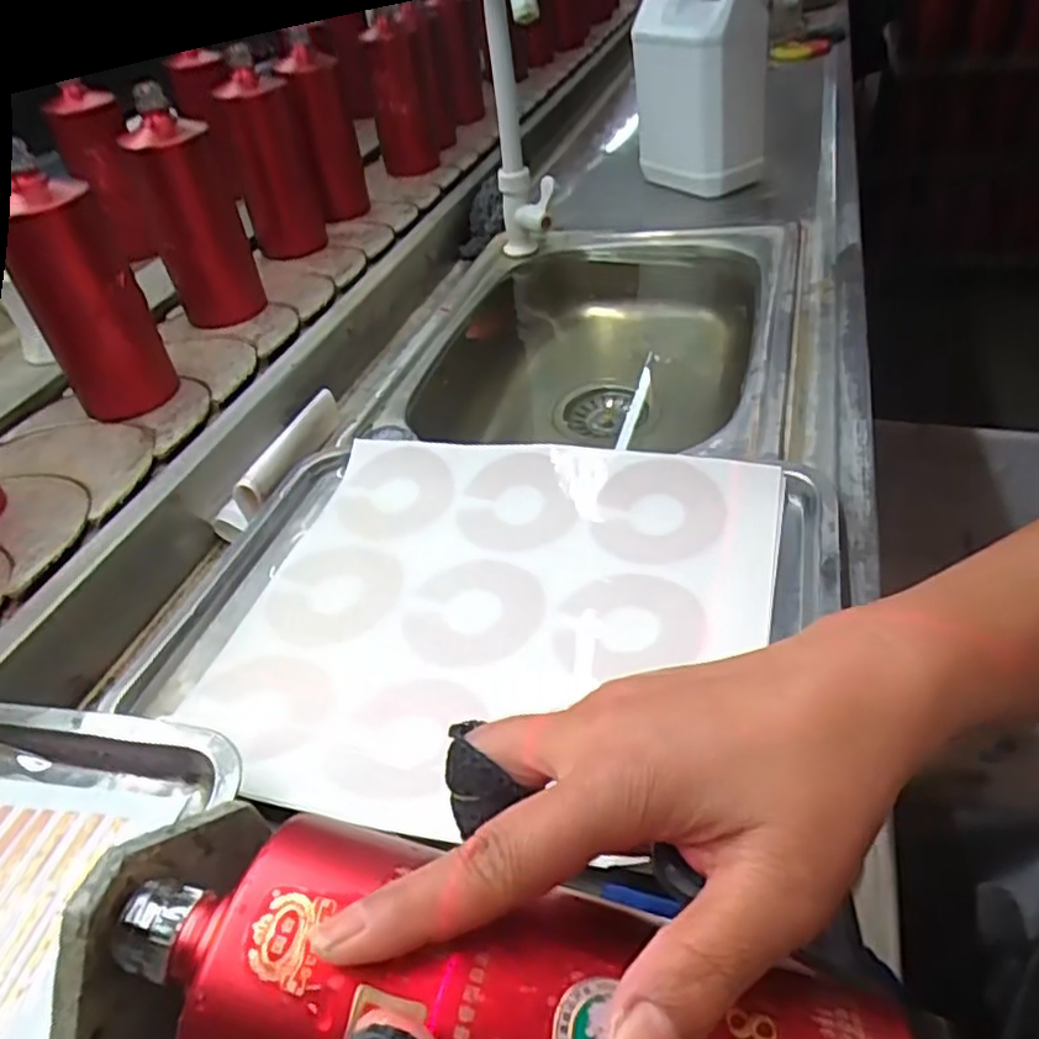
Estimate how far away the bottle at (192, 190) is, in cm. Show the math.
Endpoints: (143, 81), (229, 327)
Real span ≈ 25.4 cm
Span in the image = sqrt((229 - 143)^2 + (327 - 81)^2) = 261 px
Focal length ≈ 770 px
Distance from the camera = focal length * real span / span in the image = 770 * 25.4 / 261 = 74.9 cm
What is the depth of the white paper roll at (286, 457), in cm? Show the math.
Endpoints: (336, 402), (238, 506)
Real span ≈ 11.1 cm
Span in the image = sqrt((336 - 238)^2 + (506 - 402)^2) = 143 px
Distance from the camera = focal length * real span / span in the image = 770 * 11.1 / 143 = 59.8 cm
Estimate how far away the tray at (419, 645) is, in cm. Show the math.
Endpoints: (209, 585), (838, 604)
Real span ≈ 37.1 cm
Span in the image = sqrt((838 - 209)^2 + (604 - 585)^2) = 629 px
Distance from the camera = focal length * real span / span in the image = 770 * 37.1 / 629 = 45.4 cm
